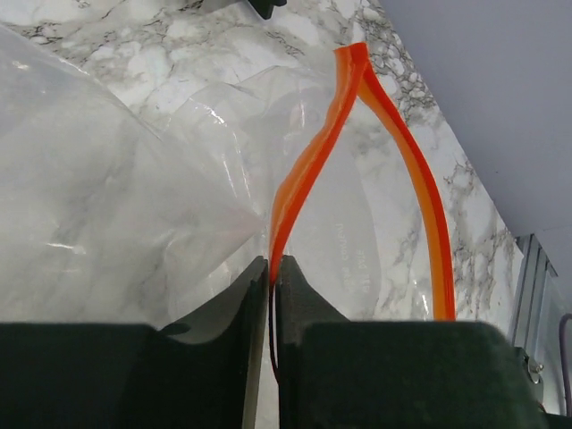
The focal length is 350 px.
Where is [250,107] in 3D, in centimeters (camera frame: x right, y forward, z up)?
(-2.8, 25.3, 8.1)

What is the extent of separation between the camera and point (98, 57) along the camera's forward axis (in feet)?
0.639

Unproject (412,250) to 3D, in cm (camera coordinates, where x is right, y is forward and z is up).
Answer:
(12.1, 34.4, -3.1)

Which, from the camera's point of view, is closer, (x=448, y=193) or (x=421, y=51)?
(x=448, y=193)

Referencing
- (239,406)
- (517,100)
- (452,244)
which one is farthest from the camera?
(517,100)

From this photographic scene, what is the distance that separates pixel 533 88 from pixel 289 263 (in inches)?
17.58

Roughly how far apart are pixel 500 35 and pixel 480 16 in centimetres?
3.2

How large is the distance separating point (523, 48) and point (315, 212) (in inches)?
13.39

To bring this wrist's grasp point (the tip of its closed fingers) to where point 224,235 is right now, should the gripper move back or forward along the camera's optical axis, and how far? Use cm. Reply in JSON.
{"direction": "forward", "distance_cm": 6.9}

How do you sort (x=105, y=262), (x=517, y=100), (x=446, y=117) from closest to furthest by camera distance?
(x=105, y=262)
(x=517, y=100)
(x=446, y=117)

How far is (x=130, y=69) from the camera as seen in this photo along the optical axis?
205 mm

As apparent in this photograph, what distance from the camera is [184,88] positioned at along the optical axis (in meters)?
0.225

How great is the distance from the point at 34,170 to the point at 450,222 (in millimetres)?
392

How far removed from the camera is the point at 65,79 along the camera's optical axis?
0.181 m

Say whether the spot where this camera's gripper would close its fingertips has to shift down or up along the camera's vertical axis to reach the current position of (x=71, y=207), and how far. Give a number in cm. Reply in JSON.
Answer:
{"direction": "up", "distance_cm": 2.4}

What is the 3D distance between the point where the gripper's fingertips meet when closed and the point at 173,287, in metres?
0.072

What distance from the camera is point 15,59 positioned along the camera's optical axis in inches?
6.66

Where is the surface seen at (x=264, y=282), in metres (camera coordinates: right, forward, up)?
(-0.008, 0.114, -0.021)

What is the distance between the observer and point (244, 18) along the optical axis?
0.274 metres

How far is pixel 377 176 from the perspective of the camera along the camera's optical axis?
1.102ft

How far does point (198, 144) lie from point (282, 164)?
6.4 cm

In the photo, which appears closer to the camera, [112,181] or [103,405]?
[103,405]

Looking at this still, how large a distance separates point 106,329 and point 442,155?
46.2cm

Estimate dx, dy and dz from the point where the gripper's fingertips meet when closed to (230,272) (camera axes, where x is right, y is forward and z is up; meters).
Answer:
(-0.029, 0.065, -0.014)

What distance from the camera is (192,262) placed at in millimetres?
201

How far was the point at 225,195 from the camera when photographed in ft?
0.738

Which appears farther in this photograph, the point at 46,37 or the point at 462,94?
the point at 462,94
